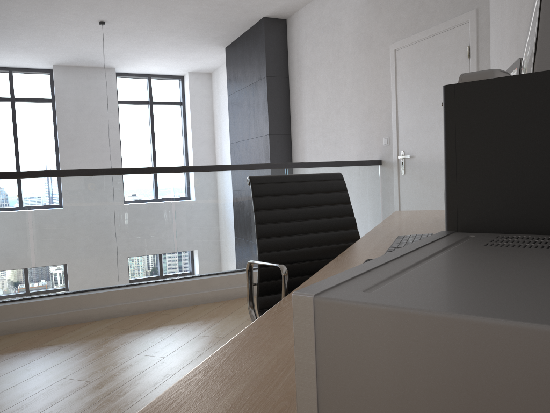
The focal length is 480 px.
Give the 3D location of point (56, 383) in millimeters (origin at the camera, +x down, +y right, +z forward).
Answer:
(887, -1094, 2387)

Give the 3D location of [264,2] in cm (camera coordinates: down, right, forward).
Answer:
(-236, -12, 552)

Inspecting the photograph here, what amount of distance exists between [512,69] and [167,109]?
27.7 feet

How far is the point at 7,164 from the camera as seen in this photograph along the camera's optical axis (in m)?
8.14

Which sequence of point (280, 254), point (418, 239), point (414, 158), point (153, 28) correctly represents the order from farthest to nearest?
point (153, 28) → point (414, 158) → point (280, 254) → point (418, 239)

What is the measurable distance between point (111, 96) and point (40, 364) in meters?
6.55

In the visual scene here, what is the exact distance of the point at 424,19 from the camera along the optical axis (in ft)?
12.9

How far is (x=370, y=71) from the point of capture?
15.2 feet

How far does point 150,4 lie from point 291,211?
4.40m

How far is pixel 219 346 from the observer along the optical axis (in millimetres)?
2814

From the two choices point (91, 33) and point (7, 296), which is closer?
point (7, 296)

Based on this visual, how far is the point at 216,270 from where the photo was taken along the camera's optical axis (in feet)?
12.9

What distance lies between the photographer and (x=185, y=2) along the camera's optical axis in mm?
5426

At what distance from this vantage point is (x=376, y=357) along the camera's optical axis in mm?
234

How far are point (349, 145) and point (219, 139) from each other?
4332mm

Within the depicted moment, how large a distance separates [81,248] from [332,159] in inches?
115

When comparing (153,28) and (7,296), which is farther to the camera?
(153,28)

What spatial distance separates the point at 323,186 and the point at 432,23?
2.48m

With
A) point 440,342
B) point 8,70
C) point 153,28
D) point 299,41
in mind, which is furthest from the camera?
point 8,70

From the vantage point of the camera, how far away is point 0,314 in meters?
3.21

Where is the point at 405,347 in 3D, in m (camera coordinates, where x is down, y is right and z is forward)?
(0.07, 0.06, 0.23)

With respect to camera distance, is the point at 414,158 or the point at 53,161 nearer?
the point at 414,158

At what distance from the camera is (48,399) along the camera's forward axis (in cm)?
221
